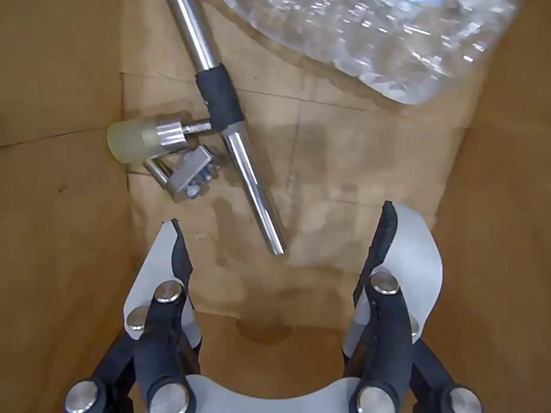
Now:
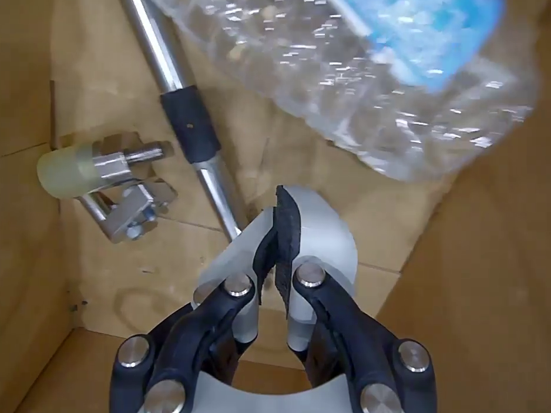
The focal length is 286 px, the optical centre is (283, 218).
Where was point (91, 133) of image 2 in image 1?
[153, 109]
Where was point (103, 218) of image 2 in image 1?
[165, 180]
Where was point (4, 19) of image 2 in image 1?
[91, 14]
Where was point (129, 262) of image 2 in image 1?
[188, 227]
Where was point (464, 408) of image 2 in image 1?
[513, 314]
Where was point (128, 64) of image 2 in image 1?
[181, 50]
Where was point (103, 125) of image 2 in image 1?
[163, 103]
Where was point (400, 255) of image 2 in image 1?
[430, 199]
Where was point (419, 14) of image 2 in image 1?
out of view
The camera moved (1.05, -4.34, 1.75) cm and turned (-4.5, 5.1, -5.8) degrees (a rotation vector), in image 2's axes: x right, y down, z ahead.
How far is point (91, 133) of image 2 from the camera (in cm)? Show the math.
Match in image 1: (153, 109)
Lens distortion: small
With the camera's turn undone = (153, 109) rotated by (4.5, -5.1, 5.8) degrees = (129, 61)
Parallax in y = 61 - 133 = -72 px
Pixels from centre = 61 - 218 = -157 px
Depth = (focal length * move down - pixels from centre * move ahead) / parallax = (286 * (-4.34) - (-157) * 1.75) / (-72) = (-1241.24 - (-274.75)) / (-72) = -966.49 / (-72) = 13.4 cm
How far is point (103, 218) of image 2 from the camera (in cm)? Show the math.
Match in image 1: (165, 180)
Lens distortion: small
With the camera's turn undone = (165, 180) rotated by (4.5, -5.1, 5.8) degrees = (138, 141)
Parallax in y = 141 - 218 = -77 px
Pixels from centre = 141 - 218 = -77 px
Depth = (focal length * move down - pixels from centre * move ahead) / parallax = (286 * (-4.34) - (-77) * 1.75) / (-77) = (-1241.24 - (-134.75)) / (-77) = -1106.49 / (-77) = 14.4 cm
